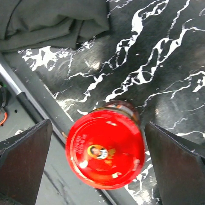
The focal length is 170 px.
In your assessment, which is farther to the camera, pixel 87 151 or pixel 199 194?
pixel 87 151

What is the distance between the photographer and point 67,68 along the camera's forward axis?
0.901 ft

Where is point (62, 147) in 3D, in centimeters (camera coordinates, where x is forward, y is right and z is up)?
(28.8, -6.9, -7.8)

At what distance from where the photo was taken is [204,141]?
0.803 ft

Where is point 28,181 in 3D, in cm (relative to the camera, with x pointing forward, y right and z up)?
(10.3, -4.6, -5.0)

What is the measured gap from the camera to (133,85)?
25.7 centimetres

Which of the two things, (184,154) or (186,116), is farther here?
(186,116)

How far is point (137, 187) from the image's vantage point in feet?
0.88

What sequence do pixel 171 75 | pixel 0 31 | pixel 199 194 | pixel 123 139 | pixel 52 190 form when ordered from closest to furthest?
pixel 199 194, pixel 123 139, pixel 171 75, pixel 0 31, pixel 52 190

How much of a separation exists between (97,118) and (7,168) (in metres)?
0.07

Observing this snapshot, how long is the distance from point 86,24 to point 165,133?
7.90 inches

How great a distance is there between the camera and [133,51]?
253 mm

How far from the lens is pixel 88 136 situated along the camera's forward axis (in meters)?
0.13

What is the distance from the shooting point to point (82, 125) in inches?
5.26

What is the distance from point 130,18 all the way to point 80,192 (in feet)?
0.97

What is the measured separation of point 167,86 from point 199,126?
74 millimetres

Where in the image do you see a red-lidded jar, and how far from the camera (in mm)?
(105, 147), 127 mm

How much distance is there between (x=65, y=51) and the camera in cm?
27.2
